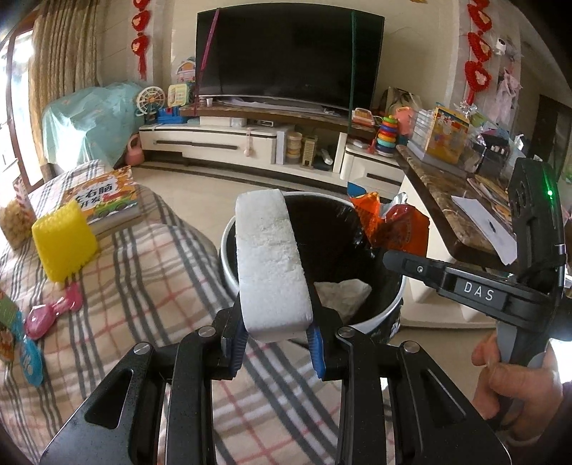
point (119, 157) camera distance = 137.9 centimeters.
deeper object, the bin at (229, 265) vs point (191, 95) = Point (191, 95).
deeper object, point (165, 305) vs point (245, 165) = Point (245, 165).
depth at point (197, 279) = 18.6 centimeters.
